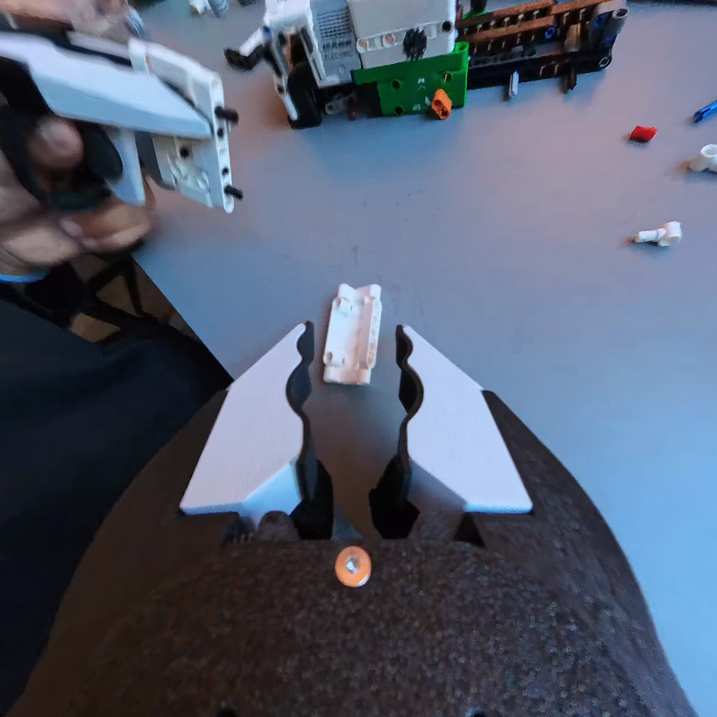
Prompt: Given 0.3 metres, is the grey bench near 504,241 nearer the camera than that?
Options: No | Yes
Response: Yes

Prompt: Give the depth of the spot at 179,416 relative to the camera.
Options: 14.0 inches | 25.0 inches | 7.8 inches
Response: 7.8 inches

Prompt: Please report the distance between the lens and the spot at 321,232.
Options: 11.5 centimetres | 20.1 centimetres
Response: 20.1 centimetres

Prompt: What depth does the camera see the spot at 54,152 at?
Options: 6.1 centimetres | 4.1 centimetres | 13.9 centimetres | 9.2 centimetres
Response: 13.9 centimetres

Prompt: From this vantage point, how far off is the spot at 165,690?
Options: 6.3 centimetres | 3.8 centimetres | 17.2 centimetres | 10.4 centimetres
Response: 3.8 centimetres

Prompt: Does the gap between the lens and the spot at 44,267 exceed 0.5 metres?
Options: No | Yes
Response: No

